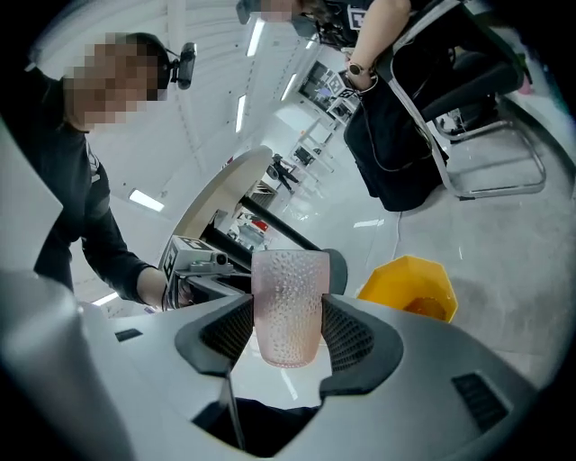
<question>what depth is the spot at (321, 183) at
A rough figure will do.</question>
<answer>Depth: 92 inches.</answer>
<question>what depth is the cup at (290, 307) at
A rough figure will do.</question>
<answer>Depth: 4 inches.</answer>
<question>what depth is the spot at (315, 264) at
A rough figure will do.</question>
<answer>Depth: 4 inches.</answer>
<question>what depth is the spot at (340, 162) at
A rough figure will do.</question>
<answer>Depth: 84 inches.</answer>
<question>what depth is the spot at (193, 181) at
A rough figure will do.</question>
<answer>Depth: 150 inches.</answer>
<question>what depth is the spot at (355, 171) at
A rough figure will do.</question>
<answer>Depth: 58 inches.</answer>
